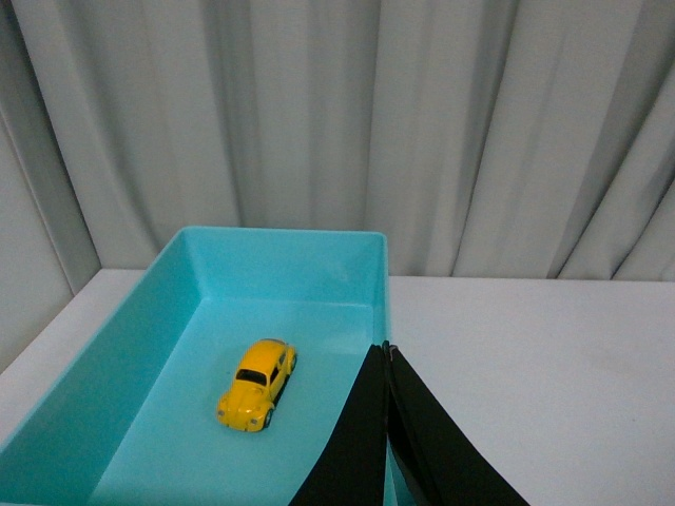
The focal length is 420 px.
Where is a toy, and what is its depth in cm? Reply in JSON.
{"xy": [266, 368], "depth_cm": 38.6}
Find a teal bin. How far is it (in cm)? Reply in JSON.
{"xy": [124, 431], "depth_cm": 37.2}
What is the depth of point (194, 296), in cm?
51.8
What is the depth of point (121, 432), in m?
0.366
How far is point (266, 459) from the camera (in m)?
0.357
